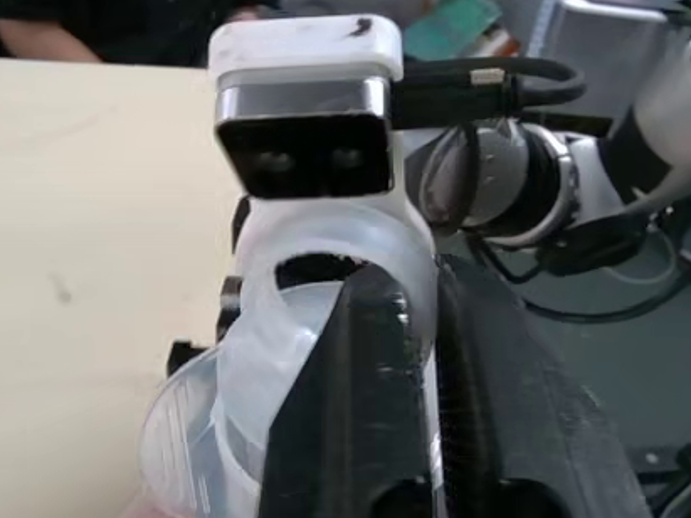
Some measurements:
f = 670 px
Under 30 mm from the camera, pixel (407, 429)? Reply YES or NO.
NO
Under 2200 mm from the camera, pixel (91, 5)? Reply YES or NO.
YES
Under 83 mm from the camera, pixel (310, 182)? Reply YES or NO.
NO
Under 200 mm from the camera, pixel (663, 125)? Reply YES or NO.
NO
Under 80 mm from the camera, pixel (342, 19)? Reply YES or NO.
NO
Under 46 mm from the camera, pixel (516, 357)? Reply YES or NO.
NO
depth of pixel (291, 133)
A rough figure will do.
139 mm
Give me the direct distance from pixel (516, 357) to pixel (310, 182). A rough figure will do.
88 mm
